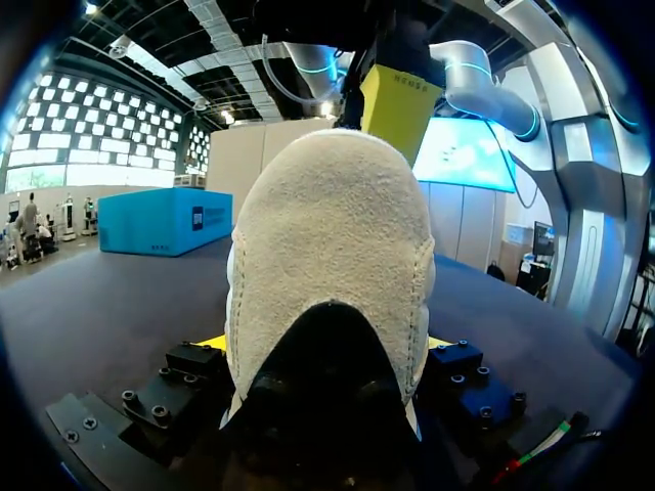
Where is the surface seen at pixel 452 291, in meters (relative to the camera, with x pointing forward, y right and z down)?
(0.278, 0.188, 0.060)

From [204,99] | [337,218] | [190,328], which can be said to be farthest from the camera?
[204,99]

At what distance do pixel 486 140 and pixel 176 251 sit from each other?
87.30 inches

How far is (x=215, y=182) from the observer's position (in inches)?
95.45

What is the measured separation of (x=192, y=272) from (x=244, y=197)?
2.372 meters

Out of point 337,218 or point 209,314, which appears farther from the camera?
point 209,314

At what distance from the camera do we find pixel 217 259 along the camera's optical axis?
0.378 m

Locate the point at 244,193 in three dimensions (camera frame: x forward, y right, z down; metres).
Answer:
(2.420, -0.984, -0.683)

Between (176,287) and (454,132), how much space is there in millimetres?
2166

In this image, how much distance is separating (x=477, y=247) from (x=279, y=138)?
269.2 centimetres

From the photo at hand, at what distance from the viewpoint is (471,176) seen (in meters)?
1.494

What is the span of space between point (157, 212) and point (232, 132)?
8.205 feet

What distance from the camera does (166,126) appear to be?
3968 mm

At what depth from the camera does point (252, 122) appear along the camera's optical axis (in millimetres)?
4903

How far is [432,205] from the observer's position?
2.142 metres

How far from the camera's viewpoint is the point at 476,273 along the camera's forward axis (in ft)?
1.204

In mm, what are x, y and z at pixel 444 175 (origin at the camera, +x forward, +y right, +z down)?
(1625, 1050, -664)

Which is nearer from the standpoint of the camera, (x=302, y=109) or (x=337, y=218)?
(x=337, y=218)

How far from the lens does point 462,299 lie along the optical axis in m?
0.247

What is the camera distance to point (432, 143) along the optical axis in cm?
163.2

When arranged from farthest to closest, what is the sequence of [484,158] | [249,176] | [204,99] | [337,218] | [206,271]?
[204,99] > [249,176] > [484,158] > [206,271] > [337,218]

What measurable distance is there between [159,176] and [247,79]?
338.1 centimetres

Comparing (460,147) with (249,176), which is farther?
(249,176)
